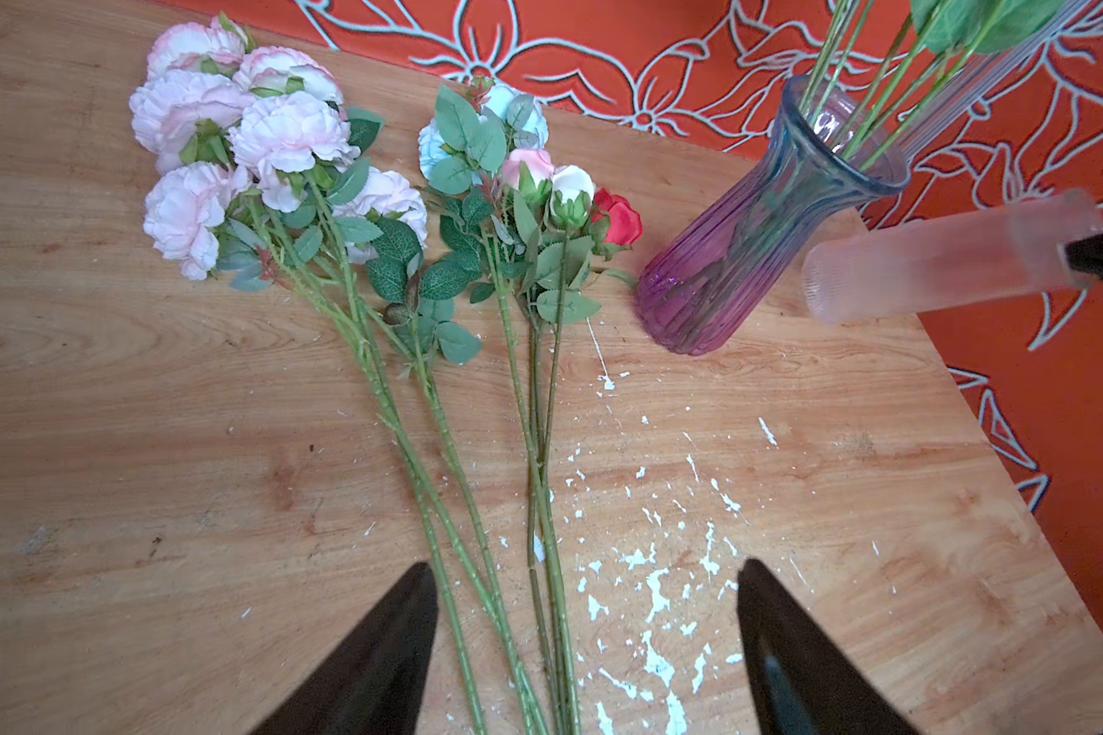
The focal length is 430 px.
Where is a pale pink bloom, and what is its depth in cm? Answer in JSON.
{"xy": [189, 199], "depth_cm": 26.7}
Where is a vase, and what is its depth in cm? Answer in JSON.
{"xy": [703, 284], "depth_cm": 36.7}
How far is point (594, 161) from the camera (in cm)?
53.1
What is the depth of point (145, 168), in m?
0.323
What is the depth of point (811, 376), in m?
0.493
